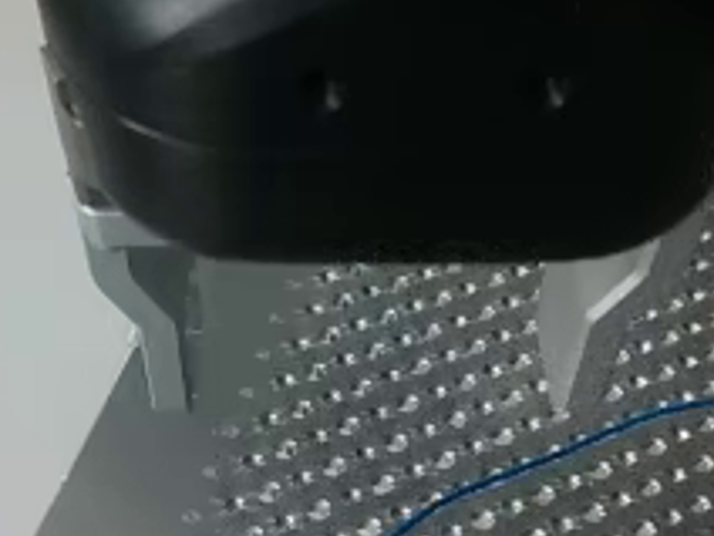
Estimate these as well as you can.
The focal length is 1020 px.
Question: distance from camera to the spot at [328, 338]? Reply in plain English.
Answer: 43.0 cm, roughly.

Question: distance from camera to the spot at [186, 439]? Reply in plain English.
Answer: 38.7 cm, roughly.

Question: distance from camera to the spot at [250, 281]? Reply in plain English.
Answer: 44.3 cm, roughly.

Question: distance from camera to the spot at [399, 372]? Reply in plain English.
Answer: 42.5 cm, roughly.

